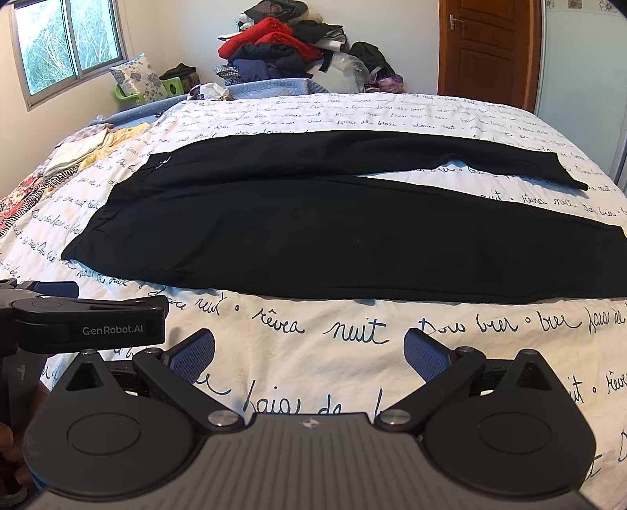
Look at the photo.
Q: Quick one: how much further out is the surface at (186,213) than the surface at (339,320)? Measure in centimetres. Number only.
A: 13.0
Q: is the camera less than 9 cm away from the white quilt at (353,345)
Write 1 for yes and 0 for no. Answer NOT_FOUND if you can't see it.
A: 0
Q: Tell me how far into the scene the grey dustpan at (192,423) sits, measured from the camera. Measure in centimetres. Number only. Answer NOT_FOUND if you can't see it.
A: NOT_FOUND
